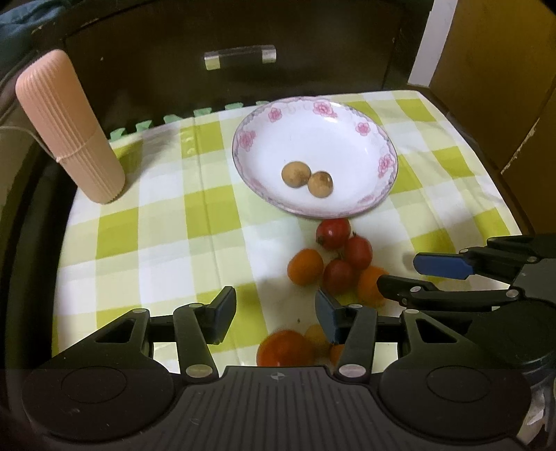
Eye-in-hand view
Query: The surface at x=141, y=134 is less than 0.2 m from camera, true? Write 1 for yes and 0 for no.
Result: 0
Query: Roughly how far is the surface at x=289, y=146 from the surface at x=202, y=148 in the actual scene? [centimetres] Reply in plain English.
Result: Measured in 3D, the distance from the surface at x=289, y=146 to the surface at x=202, y=148 is 10.7 cm.
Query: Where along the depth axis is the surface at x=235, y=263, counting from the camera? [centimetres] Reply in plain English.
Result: In camera coordinates, the surface at x=235, y=263 has a depth of 23.8 cm.
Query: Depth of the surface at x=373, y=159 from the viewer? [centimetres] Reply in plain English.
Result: From where the picture was taken, the surface at x=373, y=159 is about 28.1 cm away.
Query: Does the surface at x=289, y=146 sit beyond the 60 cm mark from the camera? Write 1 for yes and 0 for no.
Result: 0
